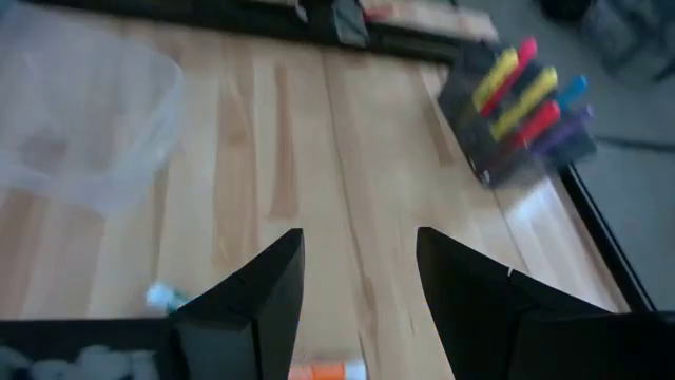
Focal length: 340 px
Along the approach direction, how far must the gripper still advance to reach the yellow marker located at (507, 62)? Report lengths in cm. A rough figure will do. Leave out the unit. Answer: 35
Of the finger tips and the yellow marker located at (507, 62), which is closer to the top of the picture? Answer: the yellow marker located at (507, 62)
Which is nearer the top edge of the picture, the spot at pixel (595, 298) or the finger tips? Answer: the finger tips
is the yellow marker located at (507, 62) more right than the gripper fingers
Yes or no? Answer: yes
